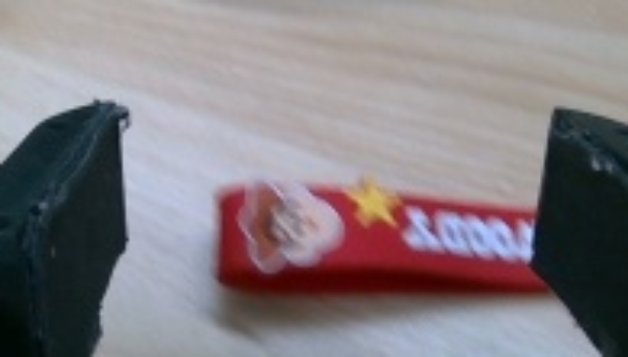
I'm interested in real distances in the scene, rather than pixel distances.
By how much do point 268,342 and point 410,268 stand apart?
0.029 m

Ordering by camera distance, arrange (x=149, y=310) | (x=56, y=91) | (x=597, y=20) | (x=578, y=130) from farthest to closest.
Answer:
(x=597, y=20), (x=56, y=91), (x=149, y=310), (x=578, y=130)

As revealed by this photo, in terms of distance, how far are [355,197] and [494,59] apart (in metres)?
0.067

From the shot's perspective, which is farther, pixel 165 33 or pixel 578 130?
pixel 165 33

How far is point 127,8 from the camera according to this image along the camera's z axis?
0.173 metres

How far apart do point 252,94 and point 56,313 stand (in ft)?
0.314

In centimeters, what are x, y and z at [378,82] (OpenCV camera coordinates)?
(1.5, -2.3, 16.7)

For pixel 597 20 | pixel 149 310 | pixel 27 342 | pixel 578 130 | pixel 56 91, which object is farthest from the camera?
pixel 597 20

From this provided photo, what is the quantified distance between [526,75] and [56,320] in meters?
0.134

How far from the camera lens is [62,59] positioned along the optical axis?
0.161 meters

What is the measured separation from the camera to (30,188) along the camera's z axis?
74 millimetres

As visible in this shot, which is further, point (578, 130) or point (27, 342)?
point (578, 130)

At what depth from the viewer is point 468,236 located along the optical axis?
13.5 centimetres

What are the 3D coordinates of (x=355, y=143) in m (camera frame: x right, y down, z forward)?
(0.009, -0.008, 0.157)

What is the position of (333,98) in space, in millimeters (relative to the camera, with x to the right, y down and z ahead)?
(4, -19, 163)

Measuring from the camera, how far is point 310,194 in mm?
130

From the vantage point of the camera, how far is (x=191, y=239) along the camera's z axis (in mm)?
139

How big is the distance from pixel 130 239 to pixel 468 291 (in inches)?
2.62

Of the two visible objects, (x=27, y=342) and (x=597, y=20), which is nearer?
(x=27, y=342)

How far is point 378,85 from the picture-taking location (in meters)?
0.167

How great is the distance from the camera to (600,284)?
0.284ft

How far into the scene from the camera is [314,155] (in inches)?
6.05

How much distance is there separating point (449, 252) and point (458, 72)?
0.186ft
